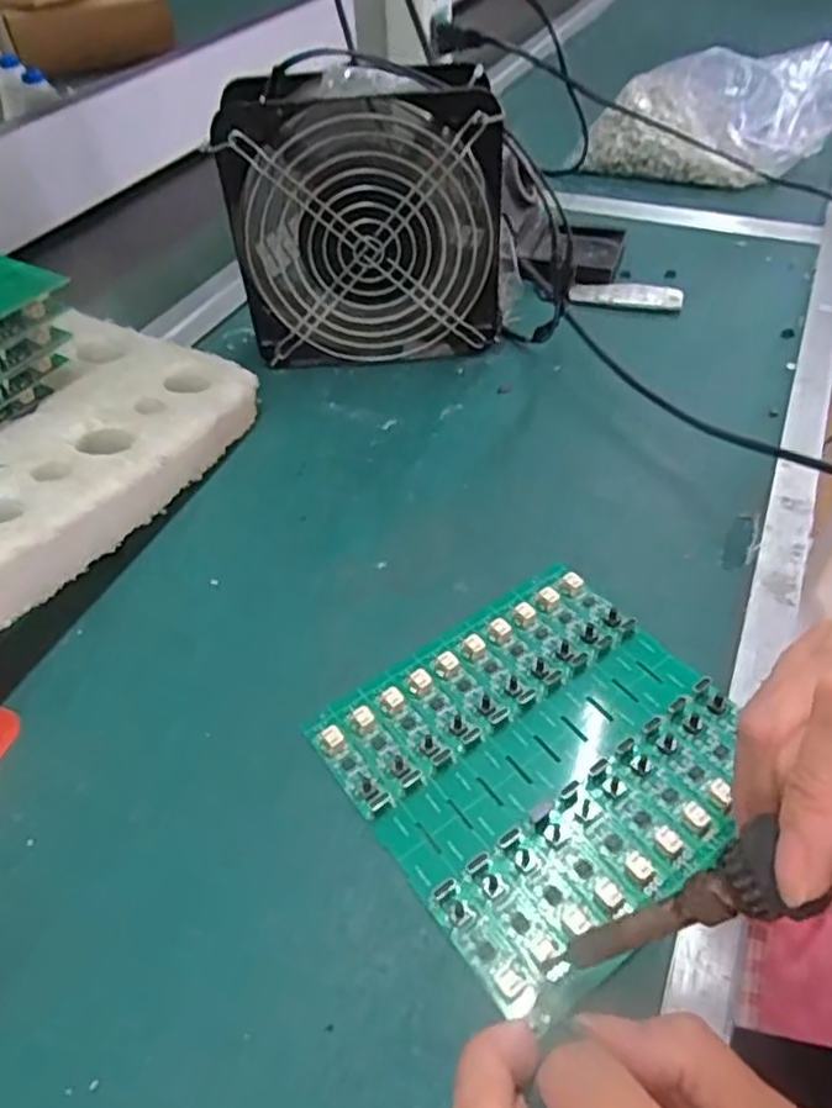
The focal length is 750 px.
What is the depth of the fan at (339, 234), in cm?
43.8
